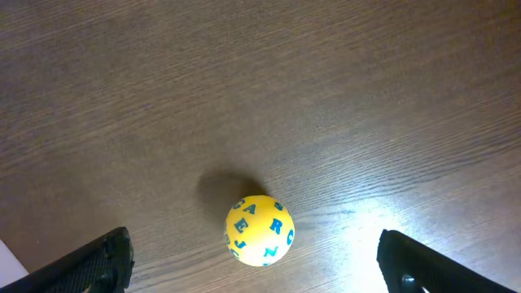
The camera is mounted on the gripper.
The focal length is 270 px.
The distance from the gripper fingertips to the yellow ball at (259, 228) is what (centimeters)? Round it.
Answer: My estimate: 14 cm.
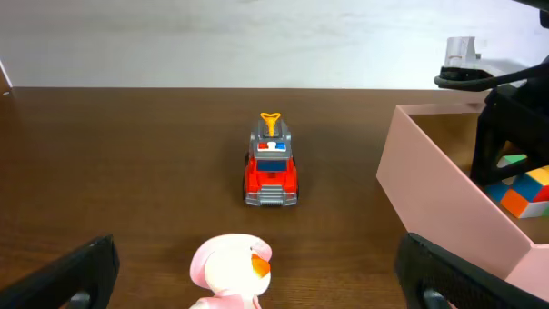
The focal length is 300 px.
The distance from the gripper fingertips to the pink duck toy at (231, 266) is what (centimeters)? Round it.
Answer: My estimate: 15 cm.
